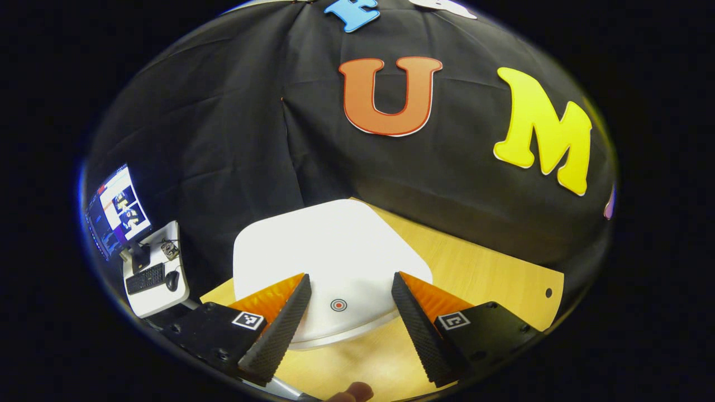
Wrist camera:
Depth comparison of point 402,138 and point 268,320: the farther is point 402,138.
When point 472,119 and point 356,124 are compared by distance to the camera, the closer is point 472,119.
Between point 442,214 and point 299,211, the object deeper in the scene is point 442,214.
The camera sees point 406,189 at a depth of 49.6 cm.
